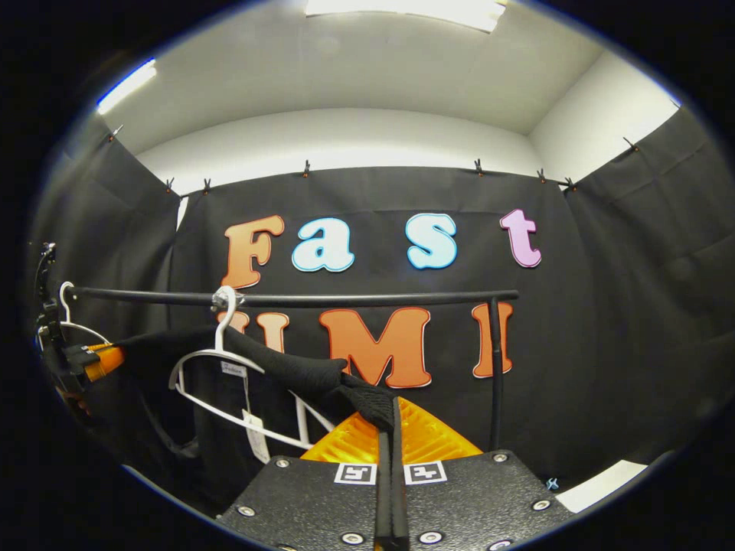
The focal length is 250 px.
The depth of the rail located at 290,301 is 0.316 meters.
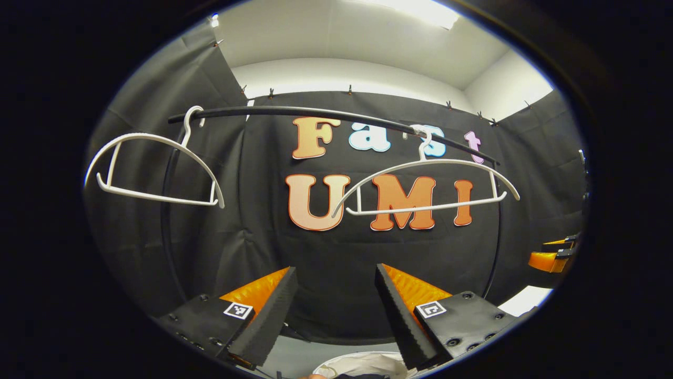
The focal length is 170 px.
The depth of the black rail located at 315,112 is 0.253 meters.
